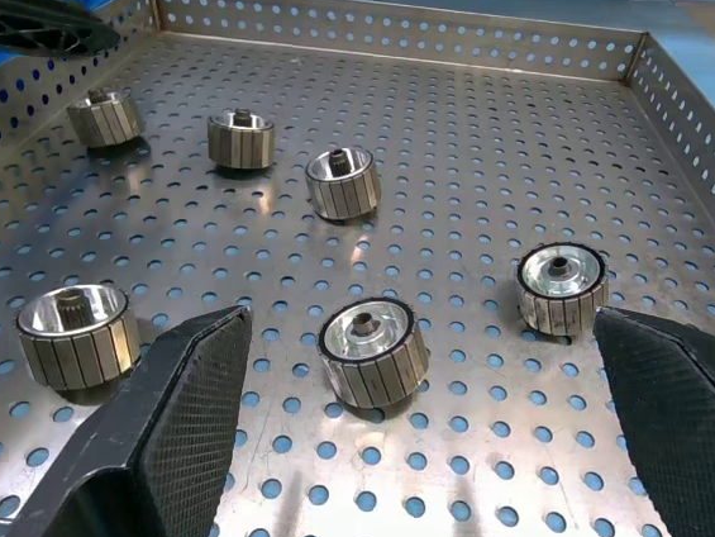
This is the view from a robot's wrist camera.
Find the depth of point x=315, y=99. Round it.
=> 35 centimeters
Could you check which is nearer to the camera, point x=710, y=256 or point x=323, y=53?
=> point x=710, y=256
Which sits closer to the camera, point x=180, y=310 or point x=572, y=454, in this frame?
=> point x=572, y=454
What's the distance between point x=323, y=53 and point x=315, y=99? Round it.
=> 9 centimeters
Is point x=485, y=229 further back in the scene than point x=454, y=329?
=> yes
